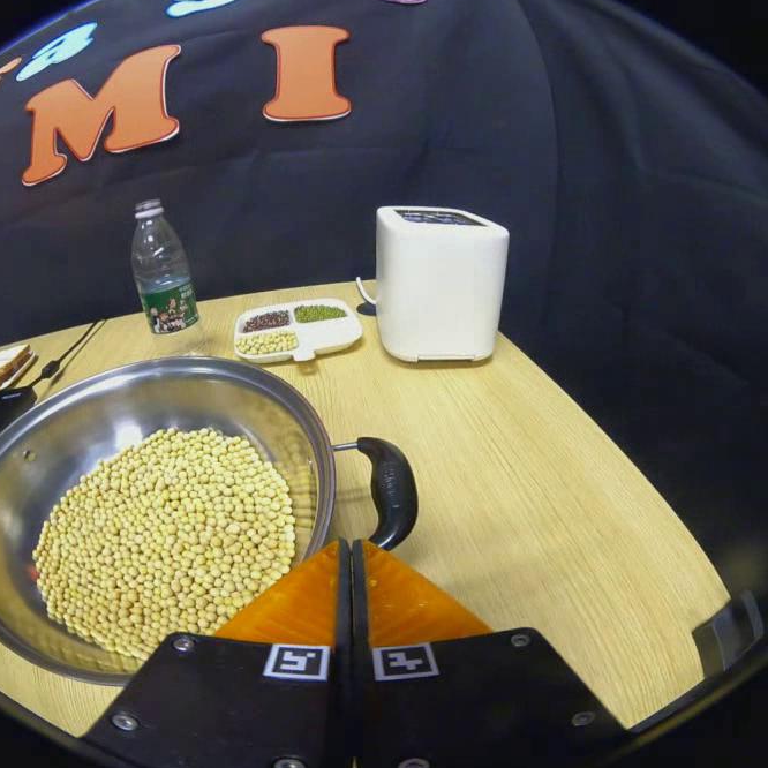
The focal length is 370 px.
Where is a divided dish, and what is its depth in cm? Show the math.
Position in the image: (299, 330)
Opposite edges: (232, 338), (361, 325)
Size in pixels = √((361 - 232)² + (338 - 325)²) = 130 px
Physical size ≈ 15.7 cm
Distance = focal length × physical size / size in pixels = 370 × 15.7 / 130 = 44.7 cm
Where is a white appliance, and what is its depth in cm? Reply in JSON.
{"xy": [439, 284], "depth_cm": 32.2}
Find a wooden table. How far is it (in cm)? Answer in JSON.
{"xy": [529, 505], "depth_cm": 22.0}
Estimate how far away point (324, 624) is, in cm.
8.2
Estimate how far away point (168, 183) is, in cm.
52.5
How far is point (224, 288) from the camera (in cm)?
67.5
